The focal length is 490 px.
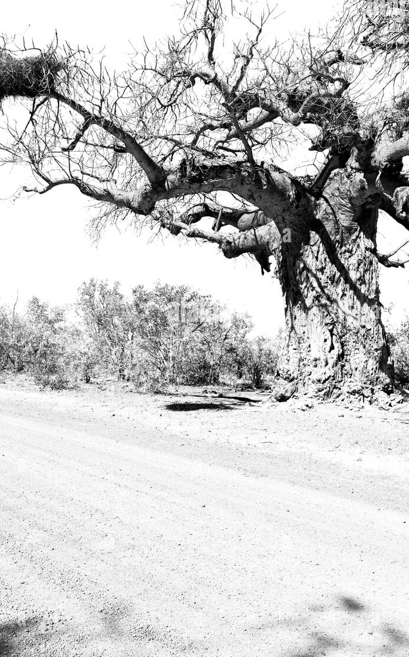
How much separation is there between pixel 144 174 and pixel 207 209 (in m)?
2.27

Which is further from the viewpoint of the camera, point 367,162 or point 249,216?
point 249,216

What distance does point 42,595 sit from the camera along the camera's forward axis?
2726mm

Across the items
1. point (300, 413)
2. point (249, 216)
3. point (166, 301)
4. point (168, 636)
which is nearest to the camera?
point (168, 636)

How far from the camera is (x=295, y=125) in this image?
9.78 metres

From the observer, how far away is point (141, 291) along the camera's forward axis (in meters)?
16.5

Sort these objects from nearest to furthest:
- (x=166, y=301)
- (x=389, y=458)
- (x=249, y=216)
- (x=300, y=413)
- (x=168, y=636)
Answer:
(x=168, y=636), (x=389, y=458), (x=300, y=413), (x=249, y=216), (x=166, y=301)

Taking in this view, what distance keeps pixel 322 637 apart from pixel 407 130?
9.31 meters

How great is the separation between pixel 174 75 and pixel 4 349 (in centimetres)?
1601

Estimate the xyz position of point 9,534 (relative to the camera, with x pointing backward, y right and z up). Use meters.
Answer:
(-3.57, -1.44, -1.52)

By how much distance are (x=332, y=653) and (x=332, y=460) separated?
4.16m

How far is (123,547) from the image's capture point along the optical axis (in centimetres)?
337

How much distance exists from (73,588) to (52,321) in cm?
1755

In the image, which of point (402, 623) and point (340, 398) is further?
point (340, 398)

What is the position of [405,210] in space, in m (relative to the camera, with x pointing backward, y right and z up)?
(-11.59, 4.71, 2.75)

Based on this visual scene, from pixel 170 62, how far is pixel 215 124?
147cm

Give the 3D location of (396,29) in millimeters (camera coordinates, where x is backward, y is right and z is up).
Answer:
(-7280, 2804, 4350)

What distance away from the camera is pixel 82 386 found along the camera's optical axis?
15.9 m

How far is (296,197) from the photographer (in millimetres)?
10956

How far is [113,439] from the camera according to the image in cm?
728

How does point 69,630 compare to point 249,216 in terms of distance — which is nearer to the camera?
point 69,630

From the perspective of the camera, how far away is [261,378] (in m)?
18.7

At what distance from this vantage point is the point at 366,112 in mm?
9830
